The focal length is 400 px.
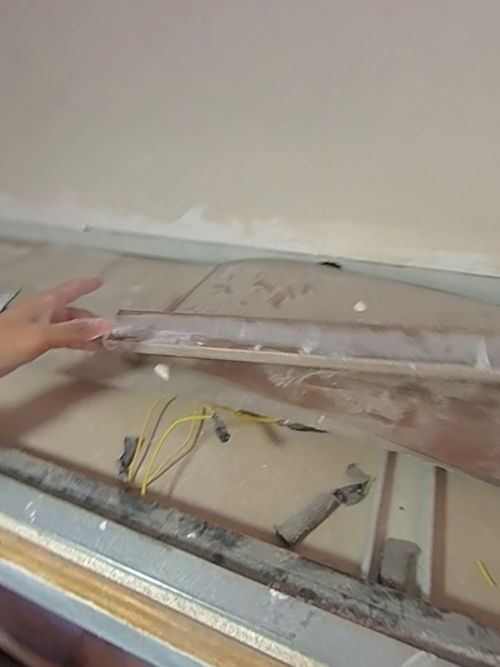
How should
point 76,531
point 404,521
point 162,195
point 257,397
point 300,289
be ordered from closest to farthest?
point 76,531, point 404,521, point 257,397, point 300,289, point 162,195

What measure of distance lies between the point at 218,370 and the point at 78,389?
19.0cm

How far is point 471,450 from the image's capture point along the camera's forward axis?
359 mm

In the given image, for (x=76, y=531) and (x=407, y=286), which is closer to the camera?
(x=76, y=531)

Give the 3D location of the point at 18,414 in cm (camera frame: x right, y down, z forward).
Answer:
(-28.2, 9.8, 48.4)

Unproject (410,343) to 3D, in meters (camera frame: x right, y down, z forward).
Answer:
(0.159, 0.010, 0.392)

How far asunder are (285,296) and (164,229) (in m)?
0.28

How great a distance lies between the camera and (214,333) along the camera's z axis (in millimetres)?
433

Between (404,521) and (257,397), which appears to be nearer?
(404,521)

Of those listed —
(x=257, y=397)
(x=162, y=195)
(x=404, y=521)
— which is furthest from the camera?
(x=162, y=195)

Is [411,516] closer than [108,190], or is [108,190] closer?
[411,516]

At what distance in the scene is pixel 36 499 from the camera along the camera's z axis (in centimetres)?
32.1

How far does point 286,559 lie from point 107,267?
0.57 meters

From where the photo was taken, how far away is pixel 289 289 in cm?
55.8

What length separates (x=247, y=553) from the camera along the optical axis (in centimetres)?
30.6

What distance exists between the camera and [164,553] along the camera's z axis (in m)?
0.28

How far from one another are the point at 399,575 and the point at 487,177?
526 mm

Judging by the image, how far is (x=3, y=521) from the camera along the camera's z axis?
12.26 inches

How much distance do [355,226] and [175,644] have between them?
1.822 ft

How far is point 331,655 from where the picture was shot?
235mm

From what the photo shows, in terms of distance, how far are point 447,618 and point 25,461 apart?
0.37m

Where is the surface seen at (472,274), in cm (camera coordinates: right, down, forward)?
(30.9, -8.2, 55.1)

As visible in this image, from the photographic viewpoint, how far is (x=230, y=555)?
0.30m
